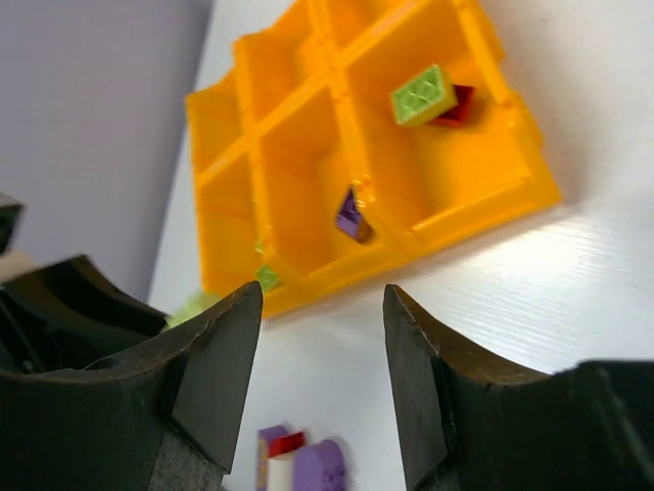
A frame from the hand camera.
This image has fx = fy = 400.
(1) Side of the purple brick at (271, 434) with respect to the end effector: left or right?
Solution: Left
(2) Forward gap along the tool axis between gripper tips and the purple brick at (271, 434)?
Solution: Approximately 3.6 cm
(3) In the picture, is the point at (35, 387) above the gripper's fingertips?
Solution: No
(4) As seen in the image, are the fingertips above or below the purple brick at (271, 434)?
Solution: Above
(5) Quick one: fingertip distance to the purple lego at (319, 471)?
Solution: Approximately 29.2 cm
